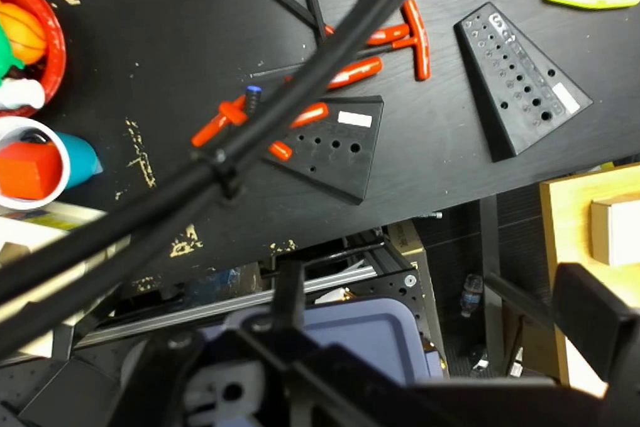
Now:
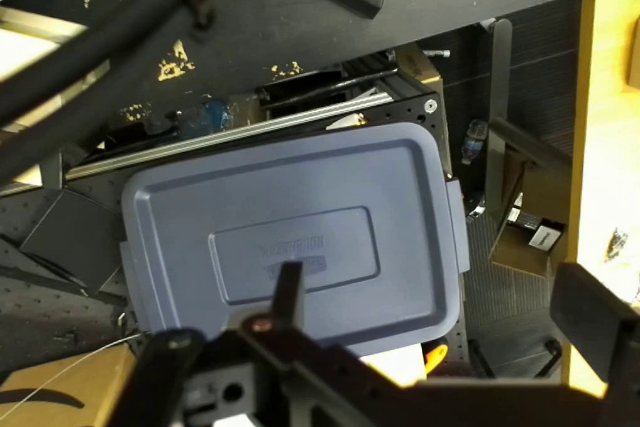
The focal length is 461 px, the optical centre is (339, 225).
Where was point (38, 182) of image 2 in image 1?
[47, 352]
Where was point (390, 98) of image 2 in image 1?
[374, 272]
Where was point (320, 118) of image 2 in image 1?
[311, 291]
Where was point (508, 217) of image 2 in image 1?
[512, 372]
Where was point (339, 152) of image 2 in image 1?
[325, 325]
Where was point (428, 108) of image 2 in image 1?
[408, 282]
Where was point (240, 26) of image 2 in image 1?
[245, 212]
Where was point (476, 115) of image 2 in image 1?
[472, 270]
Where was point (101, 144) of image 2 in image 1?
[112, 313]
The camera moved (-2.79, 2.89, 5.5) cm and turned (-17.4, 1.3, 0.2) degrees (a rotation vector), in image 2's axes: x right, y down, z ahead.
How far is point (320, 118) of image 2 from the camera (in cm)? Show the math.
In image 1: (311, 291)
Lens distortion: small
Corrected for the turn = (311, 291) rotated by (17.4, -1.3, -0.2) degrees = (300, 150)
Disparity in y = 150 - 118 = 32 px
Pixels from centre = 150 - 225 = -75 px
Depth = (focal length × move down - pixels from centre × move ahead) / disparity = (461 × 2.89 - (-75) × 5.5) / 32 = (1332.29 - (-412.5)) / 32 = 1744.79 / 32 = 54.5 cm
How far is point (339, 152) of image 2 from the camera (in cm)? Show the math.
In image 1: (325, 325)
Lens distortion: small
Corrected for the turn = (325, 325) rotated by (17.4, -1.3, -0.2) degrees = (315, 183)
Disparity in y = 183 - 152 = 31 px
Pixels from centre = 183 - 225 = -42 px
Depth = (focal length × move down - pixels from centre × move ahead) / disparity = (461 × 2.89 - (-42) × 5.5) / 31 = (1332.29 - (-231)) / 31 = 1563.29 / 31 = 50.4 cm
